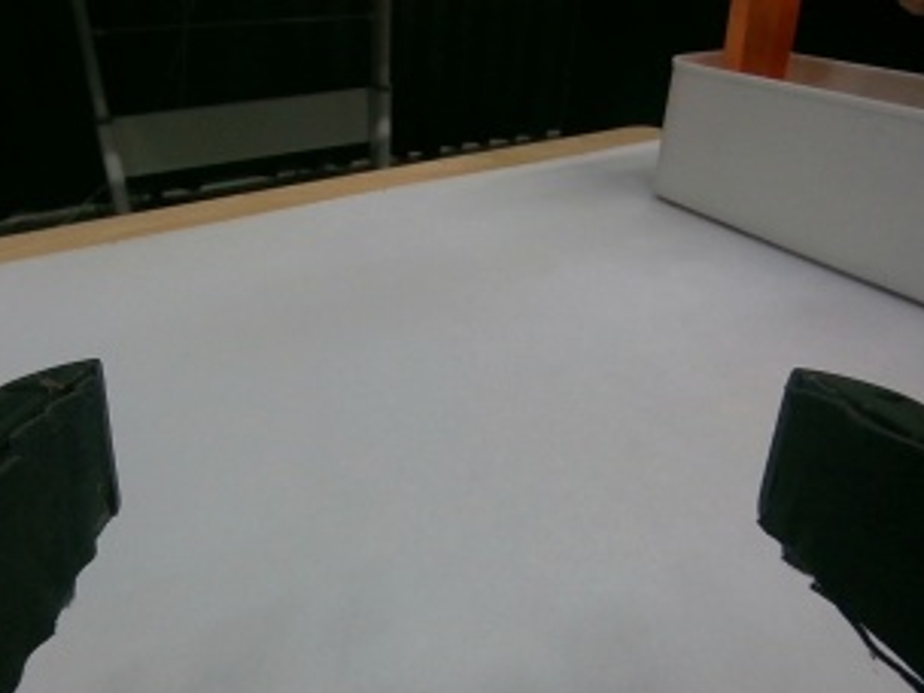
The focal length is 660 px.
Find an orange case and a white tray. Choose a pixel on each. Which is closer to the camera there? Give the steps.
Orange case: pixel (761, 34), depth ≈ 42.5 cm
White tray: pixel (843, 196), depth ≈ 36.9 cm
Compare the depths: 36.9 < 42.5
Closer: white tray
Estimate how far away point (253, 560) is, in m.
0.213
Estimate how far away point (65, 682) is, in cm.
17.8
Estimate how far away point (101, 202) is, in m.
2.013
